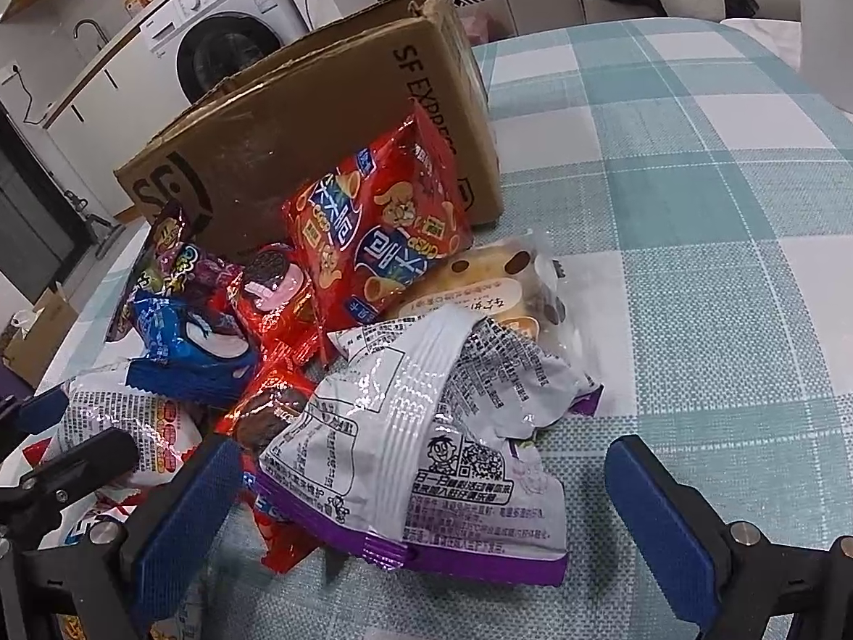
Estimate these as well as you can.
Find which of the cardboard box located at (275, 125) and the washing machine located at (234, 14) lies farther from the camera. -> The washing machine.
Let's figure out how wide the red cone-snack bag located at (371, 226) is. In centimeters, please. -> 8.2 centimeters.
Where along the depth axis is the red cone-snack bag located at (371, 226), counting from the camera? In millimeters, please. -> 175 millimeters.
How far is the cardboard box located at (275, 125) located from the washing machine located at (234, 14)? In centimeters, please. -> 175.3 centimeters.
